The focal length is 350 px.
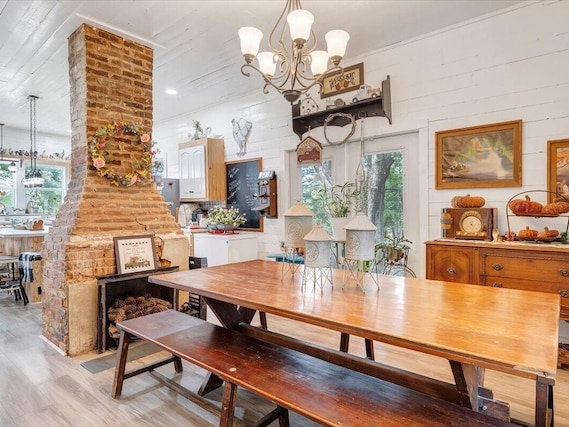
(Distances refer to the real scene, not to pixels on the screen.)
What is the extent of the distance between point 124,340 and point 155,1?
2601 millimetres

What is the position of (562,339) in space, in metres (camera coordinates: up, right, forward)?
(-1.02, 2.25, 2.72)

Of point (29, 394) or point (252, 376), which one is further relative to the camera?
point (29, 394)

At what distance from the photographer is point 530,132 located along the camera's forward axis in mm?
2810

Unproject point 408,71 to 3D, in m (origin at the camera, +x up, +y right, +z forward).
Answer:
(1.44, 1.26, 3.46)

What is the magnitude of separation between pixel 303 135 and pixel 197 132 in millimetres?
2075

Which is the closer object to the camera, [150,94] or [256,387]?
[256,387]

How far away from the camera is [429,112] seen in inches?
132

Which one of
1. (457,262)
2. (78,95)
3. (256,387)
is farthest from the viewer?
(78,95)

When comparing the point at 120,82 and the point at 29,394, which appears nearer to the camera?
the point at 29,394

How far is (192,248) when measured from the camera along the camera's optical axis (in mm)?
5261

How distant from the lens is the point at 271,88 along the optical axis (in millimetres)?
4763

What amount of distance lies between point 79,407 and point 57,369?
705mm

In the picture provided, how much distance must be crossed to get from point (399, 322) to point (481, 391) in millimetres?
996

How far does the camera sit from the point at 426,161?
3378mm

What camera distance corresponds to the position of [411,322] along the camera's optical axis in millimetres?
1294

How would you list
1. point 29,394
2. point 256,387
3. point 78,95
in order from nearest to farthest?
point 256,387
point 29,394
point 78,95

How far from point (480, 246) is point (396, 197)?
117 cm

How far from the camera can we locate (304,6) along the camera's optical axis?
2.84 m

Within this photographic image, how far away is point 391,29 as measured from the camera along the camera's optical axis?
3.24 metres

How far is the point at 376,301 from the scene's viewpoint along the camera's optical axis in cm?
158

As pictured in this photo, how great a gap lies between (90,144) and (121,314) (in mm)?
1534

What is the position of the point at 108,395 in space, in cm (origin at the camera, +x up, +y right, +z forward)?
(-119, -114, 229)
